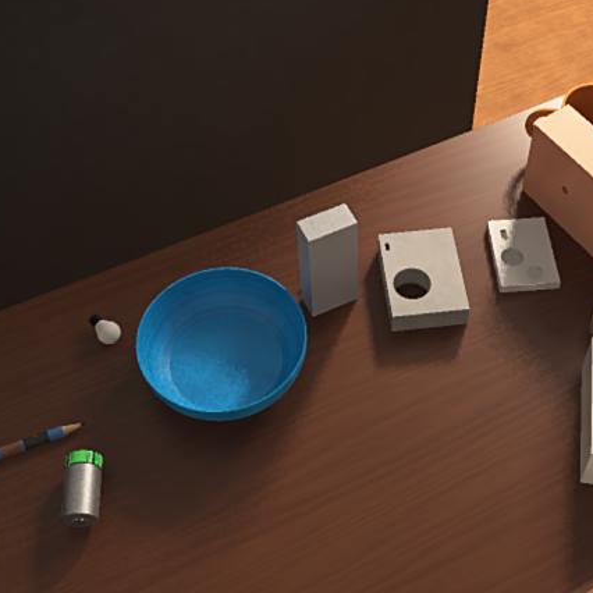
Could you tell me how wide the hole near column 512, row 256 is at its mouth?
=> 2.5 centimeters.
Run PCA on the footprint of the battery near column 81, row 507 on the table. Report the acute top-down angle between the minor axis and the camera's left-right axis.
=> 1°.
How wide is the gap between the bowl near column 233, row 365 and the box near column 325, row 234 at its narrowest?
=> 2.0 centimeters.
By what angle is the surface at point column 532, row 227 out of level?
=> 0°.
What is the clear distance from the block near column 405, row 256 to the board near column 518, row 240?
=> 4.1 centimeters.
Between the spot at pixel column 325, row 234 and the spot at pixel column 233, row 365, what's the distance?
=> 16.9 centimeters.
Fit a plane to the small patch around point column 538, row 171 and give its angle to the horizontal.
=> 90°.
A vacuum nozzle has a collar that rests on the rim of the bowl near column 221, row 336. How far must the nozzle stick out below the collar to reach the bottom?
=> 4.6 centimeters.
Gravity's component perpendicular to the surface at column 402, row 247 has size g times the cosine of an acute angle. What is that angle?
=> 0°.
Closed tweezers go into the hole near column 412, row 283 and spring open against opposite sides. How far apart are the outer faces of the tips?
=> 4.0 centimeters.
